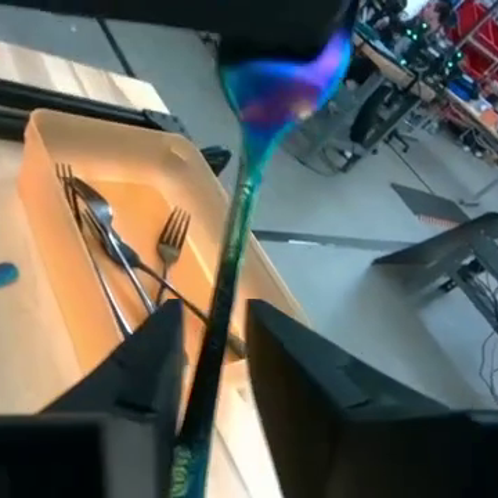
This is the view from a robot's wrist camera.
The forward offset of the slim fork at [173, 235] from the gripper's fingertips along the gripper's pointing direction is 347 mm.
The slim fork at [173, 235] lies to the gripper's left.
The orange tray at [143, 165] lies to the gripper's left.
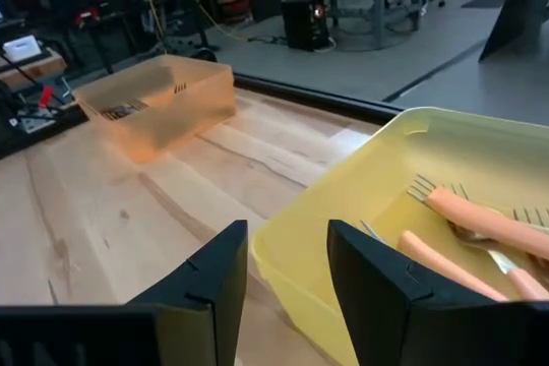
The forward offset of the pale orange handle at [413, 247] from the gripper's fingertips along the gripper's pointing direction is 89 mm.
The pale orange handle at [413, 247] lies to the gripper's right.
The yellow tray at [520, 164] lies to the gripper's right.
